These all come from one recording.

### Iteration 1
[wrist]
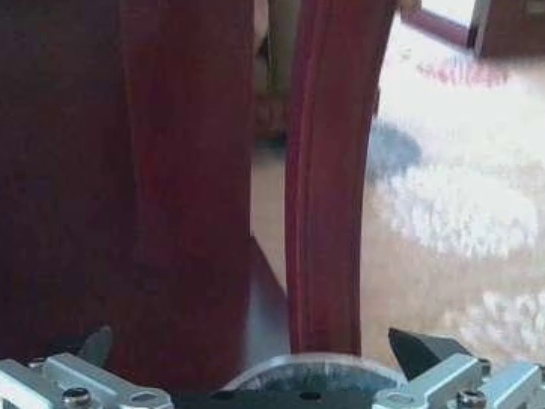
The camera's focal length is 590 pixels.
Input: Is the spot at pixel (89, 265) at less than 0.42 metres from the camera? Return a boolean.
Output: false
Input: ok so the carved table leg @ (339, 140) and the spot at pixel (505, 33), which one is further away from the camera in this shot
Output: the spot at pixel (505, 33)
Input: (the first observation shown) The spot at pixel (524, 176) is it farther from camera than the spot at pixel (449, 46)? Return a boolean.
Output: false
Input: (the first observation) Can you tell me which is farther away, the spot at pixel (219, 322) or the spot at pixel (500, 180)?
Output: the spot at pixel (500, 180)

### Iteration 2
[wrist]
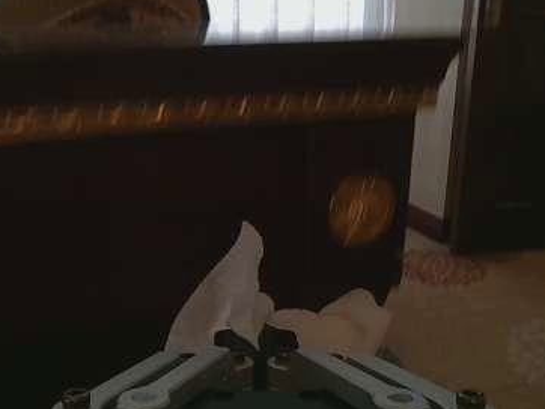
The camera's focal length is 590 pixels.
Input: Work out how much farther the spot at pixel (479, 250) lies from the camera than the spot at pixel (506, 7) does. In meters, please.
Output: ~0.275 metres

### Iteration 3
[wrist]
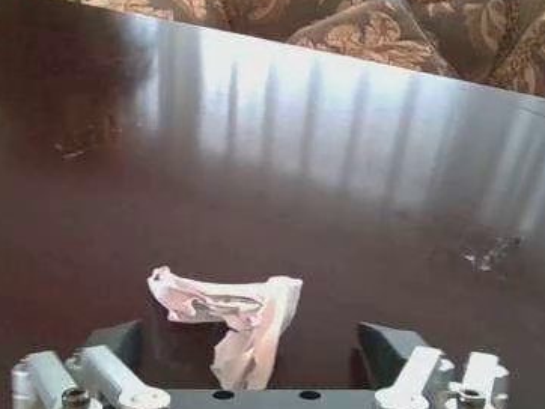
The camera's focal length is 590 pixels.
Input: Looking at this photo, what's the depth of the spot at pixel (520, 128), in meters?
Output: ~0.390 metres
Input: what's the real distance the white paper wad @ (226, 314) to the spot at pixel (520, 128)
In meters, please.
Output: ~0.263 metres
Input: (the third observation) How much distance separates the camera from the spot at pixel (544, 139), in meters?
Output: ~0.380 metres
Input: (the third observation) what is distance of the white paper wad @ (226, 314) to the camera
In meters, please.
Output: ~0.216 metres
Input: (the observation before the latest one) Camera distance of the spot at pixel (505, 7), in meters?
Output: ~1.828 metres
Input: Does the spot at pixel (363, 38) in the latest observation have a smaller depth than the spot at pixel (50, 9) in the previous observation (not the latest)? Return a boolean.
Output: true
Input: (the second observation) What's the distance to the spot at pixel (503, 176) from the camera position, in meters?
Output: ~2.030 metres
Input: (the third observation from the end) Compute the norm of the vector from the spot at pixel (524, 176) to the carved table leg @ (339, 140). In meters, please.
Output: ~0.989 metres
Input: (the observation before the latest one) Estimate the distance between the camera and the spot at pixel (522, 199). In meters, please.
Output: ~2.069 metres
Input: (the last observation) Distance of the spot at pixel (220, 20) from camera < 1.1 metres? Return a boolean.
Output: false
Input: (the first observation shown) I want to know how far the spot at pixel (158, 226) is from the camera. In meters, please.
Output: ~0.927 metres
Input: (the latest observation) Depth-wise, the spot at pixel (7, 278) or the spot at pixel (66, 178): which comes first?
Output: the spot at pixel (7, 278)
